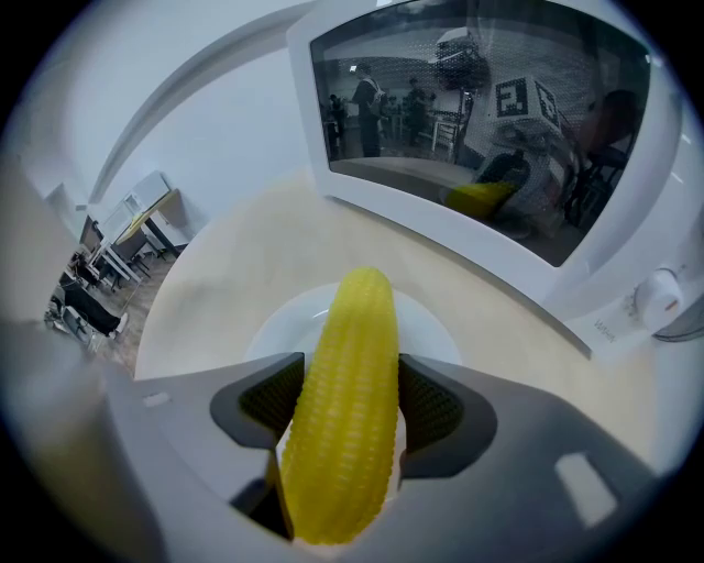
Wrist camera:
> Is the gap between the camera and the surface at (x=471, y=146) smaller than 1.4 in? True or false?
false
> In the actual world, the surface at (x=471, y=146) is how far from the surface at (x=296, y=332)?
About 7.7 in.
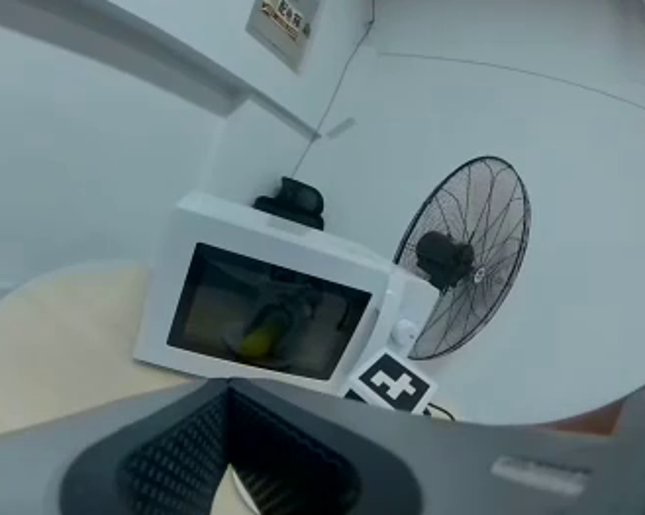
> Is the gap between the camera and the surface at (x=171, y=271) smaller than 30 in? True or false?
true
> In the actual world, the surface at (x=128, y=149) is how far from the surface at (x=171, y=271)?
About 36.4 in.
